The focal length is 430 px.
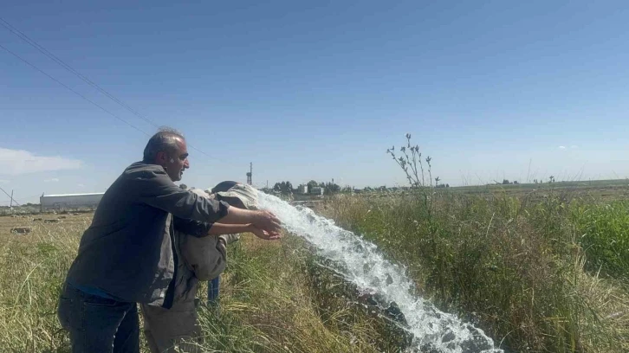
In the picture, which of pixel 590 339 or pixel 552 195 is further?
pixel 552 195

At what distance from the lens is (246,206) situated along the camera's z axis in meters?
3.05

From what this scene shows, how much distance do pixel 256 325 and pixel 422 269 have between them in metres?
1.59

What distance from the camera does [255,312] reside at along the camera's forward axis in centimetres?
323

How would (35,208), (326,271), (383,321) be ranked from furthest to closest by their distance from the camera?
(35,208), (326,271), (383,321)

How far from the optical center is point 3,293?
4.29 meters

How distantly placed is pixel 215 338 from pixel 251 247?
10.8ft

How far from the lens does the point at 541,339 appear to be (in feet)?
9.87

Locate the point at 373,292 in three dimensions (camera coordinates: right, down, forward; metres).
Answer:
(0.45, 0.89, 3.29)

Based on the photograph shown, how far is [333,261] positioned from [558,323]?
1788 mm

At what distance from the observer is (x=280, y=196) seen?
7.64 meters

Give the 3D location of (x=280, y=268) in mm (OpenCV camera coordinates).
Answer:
(-376, 1014, 4746)

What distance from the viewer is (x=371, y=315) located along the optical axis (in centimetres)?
329

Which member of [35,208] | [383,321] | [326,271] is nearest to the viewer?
[383,321]

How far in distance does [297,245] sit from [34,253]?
3.63m

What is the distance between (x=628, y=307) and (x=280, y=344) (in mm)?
3120

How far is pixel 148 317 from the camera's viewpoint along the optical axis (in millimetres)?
2912

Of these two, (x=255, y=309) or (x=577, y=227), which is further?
(x=577, y=227)

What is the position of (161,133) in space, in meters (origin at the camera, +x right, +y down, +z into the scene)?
(-0.99, -0.28, 2.80)

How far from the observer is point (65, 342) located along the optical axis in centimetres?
351

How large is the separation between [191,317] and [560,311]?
8.38ft

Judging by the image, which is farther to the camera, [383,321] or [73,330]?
[383,321]

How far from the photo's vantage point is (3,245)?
6.58m
